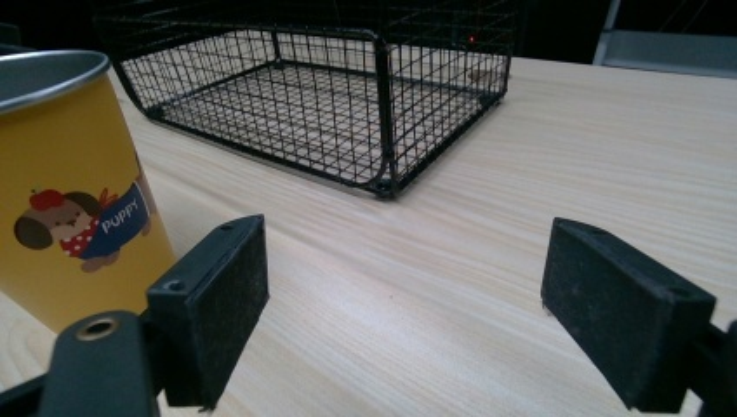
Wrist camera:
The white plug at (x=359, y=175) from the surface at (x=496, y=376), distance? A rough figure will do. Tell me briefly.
There isn't a white plug in this view.
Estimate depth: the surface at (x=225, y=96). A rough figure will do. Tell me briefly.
Close to 44 centimeters.
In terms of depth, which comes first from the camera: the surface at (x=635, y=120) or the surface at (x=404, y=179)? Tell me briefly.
The surface at (x=404, y=179) is closer to the camera.
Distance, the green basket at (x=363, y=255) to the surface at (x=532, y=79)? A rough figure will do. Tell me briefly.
I can't find the green basket in this picture.
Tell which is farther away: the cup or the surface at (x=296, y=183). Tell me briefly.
It's the surface at (x=296, y=183).
